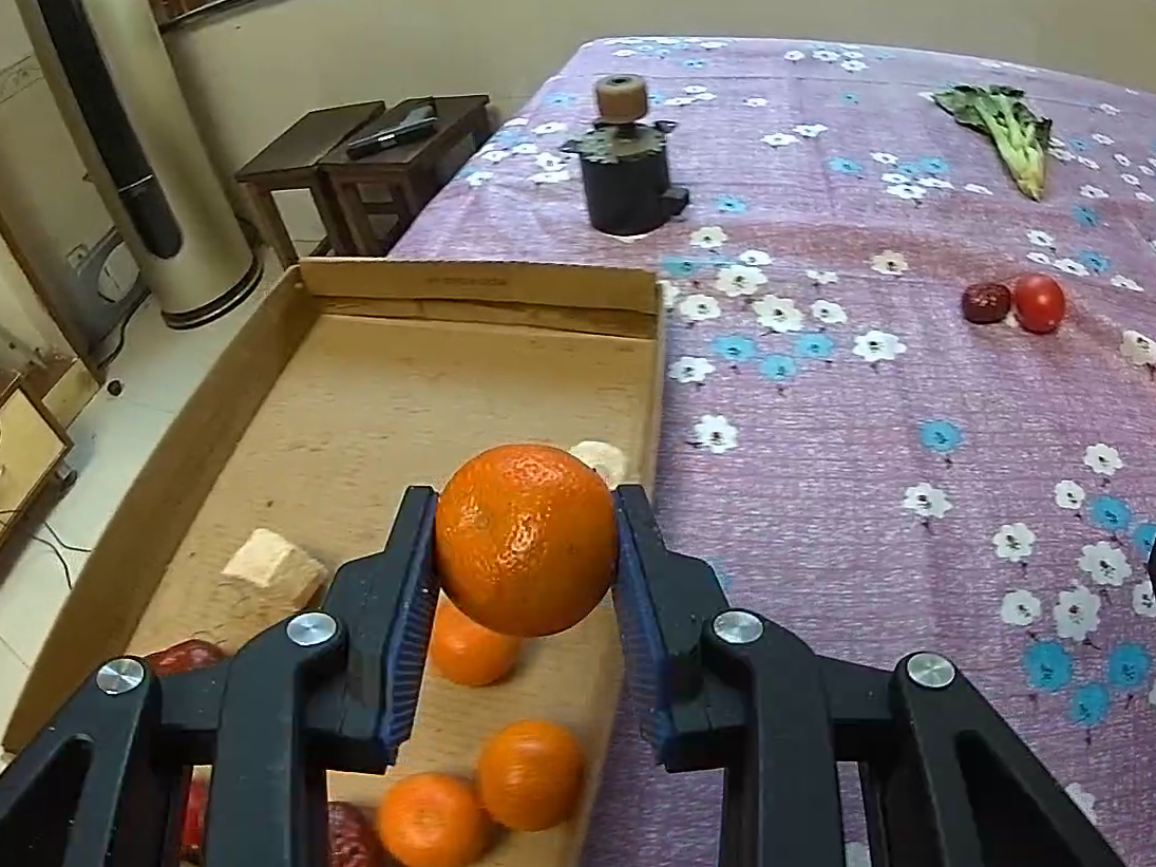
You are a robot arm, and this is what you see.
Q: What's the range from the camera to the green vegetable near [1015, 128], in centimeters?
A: Roughly 38.2 cm.
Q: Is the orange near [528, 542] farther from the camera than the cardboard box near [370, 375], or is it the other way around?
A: It's the cardboard box.
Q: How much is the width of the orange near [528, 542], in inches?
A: I'd estimate 1.2 in.
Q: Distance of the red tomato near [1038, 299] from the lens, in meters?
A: 0.256 m or so.
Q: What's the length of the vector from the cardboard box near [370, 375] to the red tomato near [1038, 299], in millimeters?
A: Around 351 mm, point to point.
